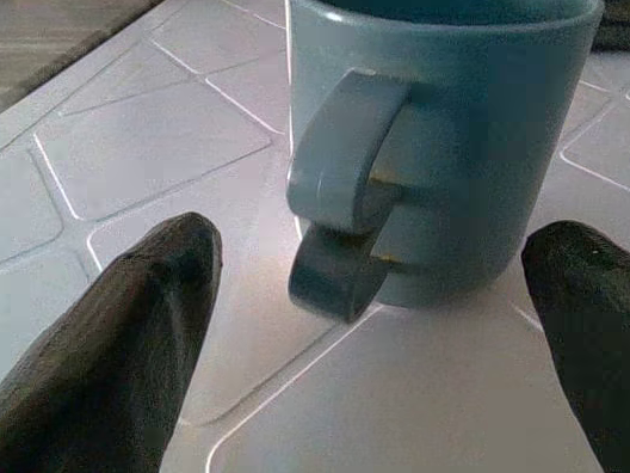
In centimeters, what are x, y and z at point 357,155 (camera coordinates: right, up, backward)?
(0.7, 1.4, -8.4)

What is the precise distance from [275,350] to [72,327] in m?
0.085

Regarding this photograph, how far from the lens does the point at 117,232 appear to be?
0.187 m

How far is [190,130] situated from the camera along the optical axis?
254mm

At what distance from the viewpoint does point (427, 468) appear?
116 millimetres

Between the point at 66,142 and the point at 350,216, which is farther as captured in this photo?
the point at 66,142

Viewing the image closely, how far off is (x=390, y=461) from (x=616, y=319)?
0.228 feet

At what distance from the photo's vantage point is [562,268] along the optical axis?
8.5 centimetres

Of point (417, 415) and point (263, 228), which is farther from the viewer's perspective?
point (263, 228)

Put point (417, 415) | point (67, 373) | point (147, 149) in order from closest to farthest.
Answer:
point (67, 373) → point (417, 415) → point (147, 149)

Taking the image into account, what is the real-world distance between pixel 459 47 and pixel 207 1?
44.4cm

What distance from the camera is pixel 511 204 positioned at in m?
0.124

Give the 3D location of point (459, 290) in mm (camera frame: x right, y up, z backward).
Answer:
(41, -15, -138)

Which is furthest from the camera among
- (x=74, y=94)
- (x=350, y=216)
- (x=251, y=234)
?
(x=74, y=94)

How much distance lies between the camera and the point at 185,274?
0.080 meters

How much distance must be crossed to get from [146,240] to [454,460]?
0.290 feet

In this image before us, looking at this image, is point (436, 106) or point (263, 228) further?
point (263, 228)

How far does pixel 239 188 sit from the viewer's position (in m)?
0.211

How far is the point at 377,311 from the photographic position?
0.504ft

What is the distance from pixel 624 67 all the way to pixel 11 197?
0.385 metres

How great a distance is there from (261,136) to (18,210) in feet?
0.366

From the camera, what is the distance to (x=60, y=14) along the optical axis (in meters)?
0.415

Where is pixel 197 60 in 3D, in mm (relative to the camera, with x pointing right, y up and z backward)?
(-83, 124, -338)
